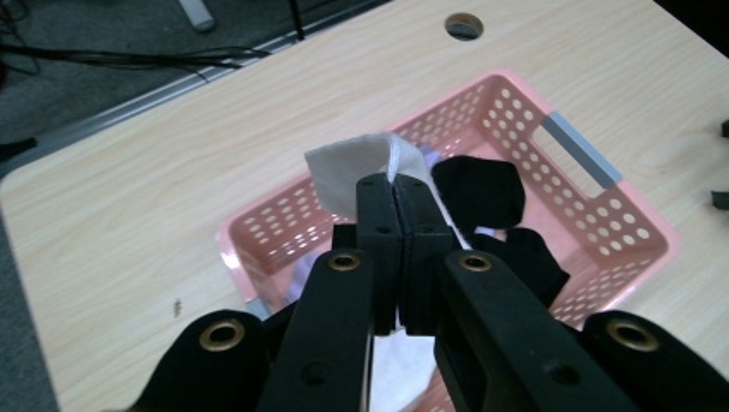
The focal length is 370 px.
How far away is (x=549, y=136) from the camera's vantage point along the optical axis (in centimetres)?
41.5

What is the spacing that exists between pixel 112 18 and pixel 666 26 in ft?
5.292

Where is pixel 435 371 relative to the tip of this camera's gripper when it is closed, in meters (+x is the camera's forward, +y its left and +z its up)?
(0.209, -0.051, -0.141)

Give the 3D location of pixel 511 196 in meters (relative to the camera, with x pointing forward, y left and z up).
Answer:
(0.367, -0.145, 0.010)

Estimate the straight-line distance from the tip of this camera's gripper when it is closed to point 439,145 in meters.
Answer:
0.299

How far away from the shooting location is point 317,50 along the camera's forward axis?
0.453 meters

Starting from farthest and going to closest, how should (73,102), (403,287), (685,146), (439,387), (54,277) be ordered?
1. (73,102)
2. (685,146)
3. (54,277)
4. (439,387)
5. (403,287)

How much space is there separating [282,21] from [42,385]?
128.0cm

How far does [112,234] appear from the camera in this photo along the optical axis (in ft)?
1.184

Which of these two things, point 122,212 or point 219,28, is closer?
point 122,212

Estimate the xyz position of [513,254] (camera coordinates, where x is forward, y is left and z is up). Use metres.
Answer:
(0.338, -0.135, -0.044)

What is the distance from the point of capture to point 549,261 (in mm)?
345

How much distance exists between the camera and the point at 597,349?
5.9 centimetres

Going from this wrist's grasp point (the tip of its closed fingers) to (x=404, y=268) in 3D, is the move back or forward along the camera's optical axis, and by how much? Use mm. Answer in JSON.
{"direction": "back", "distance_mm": 23}

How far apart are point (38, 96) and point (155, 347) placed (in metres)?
1.319

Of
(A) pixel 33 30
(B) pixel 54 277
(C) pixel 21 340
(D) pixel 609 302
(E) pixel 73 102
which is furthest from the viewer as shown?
(A) pixel 33 30

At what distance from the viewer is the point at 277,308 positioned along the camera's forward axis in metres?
0.294

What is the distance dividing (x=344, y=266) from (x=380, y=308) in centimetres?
1.9

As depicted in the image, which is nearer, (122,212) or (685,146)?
(122,212)

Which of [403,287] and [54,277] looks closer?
[403,287]

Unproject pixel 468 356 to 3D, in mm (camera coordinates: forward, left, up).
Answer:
(76, -21, -30)

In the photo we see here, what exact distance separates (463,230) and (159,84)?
49.05 inches

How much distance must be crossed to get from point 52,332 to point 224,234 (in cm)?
20.0

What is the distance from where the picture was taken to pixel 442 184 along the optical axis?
350 millimetres

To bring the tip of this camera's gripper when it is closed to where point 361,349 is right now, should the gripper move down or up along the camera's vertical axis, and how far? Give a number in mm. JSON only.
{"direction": "down", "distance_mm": 19}

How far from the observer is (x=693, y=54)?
468mm

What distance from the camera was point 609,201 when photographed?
1.022ft
